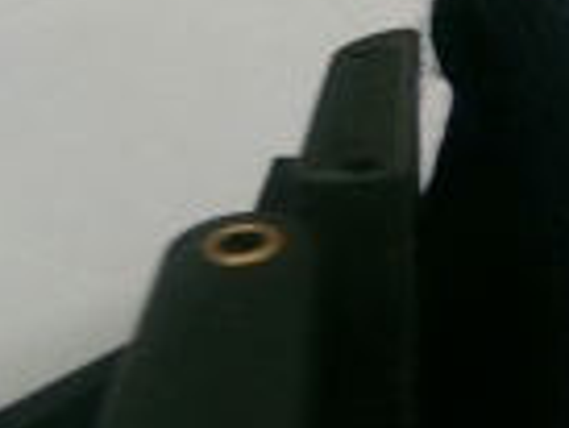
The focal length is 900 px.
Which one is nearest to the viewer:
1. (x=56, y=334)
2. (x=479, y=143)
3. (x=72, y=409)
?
(x=72, y=409)

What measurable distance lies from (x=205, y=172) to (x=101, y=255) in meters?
0.028

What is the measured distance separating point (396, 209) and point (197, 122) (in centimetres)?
13.5

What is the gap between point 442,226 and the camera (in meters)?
0.095

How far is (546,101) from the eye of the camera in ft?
0.312

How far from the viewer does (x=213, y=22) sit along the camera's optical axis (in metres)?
0.233

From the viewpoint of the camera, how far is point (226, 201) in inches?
7.93

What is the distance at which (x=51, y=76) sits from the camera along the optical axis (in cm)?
22.4

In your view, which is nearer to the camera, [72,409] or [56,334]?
[72,409]

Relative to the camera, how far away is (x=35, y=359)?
182mm

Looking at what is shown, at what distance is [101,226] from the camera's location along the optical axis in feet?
0.653

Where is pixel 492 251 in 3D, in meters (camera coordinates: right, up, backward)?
(0.021, -0.004, -0.090)

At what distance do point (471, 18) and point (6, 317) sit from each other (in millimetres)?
120

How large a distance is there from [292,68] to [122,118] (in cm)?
4.1

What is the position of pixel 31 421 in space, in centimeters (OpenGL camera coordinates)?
(-1.8, -1.5, -7.2)

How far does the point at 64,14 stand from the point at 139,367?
18.3 cm

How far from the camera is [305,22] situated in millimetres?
232

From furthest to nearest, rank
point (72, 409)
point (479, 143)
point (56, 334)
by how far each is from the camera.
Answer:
point (56, 334) > point (479, 143) > point (72, 409)

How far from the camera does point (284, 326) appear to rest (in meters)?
0.070

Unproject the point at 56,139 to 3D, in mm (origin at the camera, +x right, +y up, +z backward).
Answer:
(-49, 17, -213)

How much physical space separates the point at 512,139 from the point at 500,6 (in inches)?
0.73

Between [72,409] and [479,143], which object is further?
[479,143]
